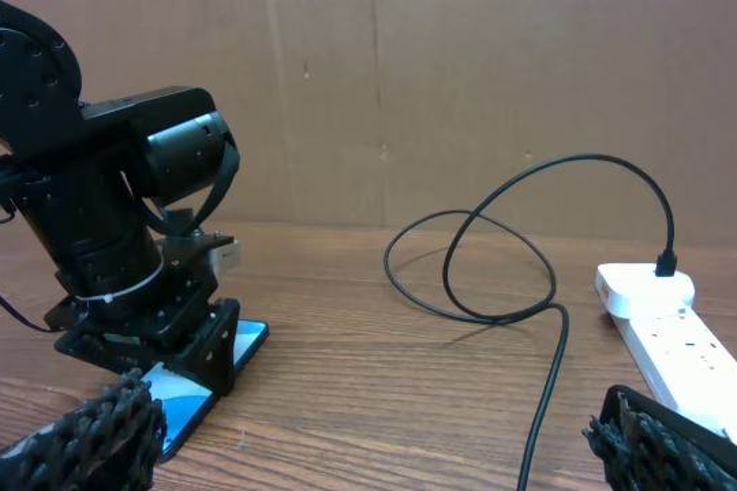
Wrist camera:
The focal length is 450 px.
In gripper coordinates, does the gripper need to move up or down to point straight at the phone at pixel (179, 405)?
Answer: down
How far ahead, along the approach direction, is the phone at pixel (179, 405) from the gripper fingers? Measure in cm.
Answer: 17.9
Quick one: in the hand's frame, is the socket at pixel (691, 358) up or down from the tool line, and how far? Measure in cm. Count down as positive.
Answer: 13.9
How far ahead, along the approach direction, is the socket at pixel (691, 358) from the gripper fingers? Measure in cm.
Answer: 18.8
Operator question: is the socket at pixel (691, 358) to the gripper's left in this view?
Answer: No.
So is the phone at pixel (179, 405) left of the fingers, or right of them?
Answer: left
